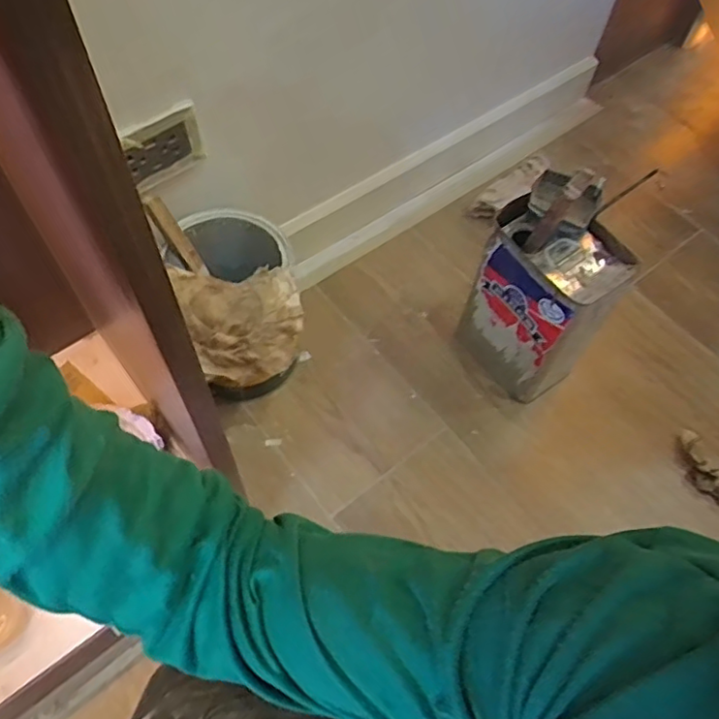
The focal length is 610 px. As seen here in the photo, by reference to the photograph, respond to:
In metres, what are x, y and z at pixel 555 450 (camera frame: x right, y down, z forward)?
(0.274, 0.127, 0.858)

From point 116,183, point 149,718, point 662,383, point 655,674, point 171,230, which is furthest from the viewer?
point 662,383

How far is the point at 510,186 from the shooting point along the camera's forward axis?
3.577 feet

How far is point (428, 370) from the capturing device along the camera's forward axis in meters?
0.916

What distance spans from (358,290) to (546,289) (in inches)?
13.68

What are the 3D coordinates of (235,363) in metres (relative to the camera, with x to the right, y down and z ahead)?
(-0.141, 0.005, 0.699)

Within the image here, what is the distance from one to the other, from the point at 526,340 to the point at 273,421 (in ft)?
1.180

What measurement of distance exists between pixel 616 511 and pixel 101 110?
77.6cm

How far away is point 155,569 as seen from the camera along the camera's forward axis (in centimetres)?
27.3

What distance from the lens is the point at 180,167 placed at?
0.704 meters

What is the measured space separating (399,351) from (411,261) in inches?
6.80

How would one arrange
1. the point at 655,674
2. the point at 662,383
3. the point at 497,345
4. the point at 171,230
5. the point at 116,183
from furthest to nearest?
the point at 662,383 > the point at 497,345 > the point at 171,230 > the point at 116,183 > the point at 655,674

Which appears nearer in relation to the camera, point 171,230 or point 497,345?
point 171,230

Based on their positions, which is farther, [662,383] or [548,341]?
[662,383]

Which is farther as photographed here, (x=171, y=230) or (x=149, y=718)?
(x=171, y=230)

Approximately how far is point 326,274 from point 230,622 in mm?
768

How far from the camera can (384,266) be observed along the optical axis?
100.8 centimetres

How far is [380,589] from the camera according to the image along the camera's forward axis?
26.6 cm

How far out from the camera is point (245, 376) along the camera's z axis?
71.3 centimetres

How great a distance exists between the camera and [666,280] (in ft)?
3.406

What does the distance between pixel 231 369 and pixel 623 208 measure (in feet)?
2.562

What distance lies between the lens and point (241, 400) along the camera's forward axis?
2.900ft

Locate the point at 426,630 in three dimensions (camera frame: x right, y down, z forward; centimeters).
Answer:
(2.7, 11.0, 24.9)
